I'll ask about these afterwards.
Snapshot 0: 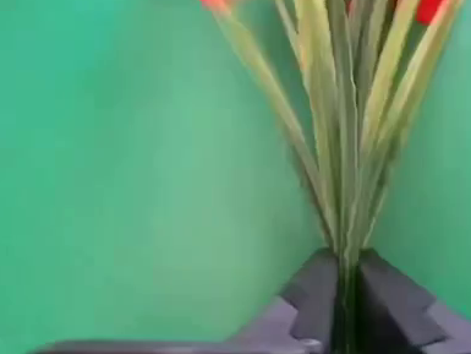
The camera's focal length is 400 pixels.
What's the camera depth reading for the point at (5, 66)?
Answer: 137 millimeters
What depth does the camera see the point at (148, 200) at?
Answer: 117 millimeters
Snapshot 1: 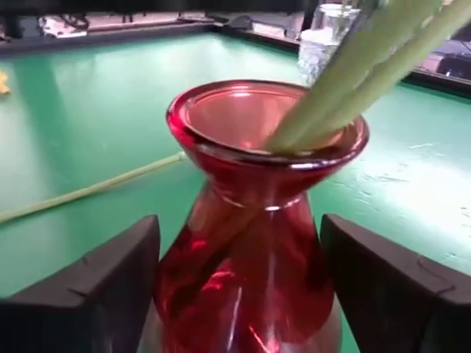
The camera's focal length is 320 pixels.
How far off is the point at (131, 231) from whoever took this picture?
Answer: 83 millimeters
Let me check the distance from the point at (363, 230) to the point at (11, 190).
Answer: 215 millimeters
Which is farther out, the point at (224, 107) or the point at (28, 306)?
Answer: the point at (224, 107)
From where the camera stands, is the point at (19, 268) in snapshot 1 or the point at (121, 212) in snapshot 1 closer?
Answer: the point at (19, 268) in snapshot 1
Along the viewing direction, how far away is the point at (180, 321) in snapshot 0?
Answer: 107 millimeters
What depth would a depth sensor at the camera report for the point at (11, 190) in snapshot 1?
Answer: 202 millimeters
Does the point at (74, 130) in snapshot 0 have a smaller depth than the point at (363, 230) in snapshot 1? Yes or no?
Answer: no
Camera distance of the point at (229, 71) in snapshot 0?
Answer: 126 millimeters
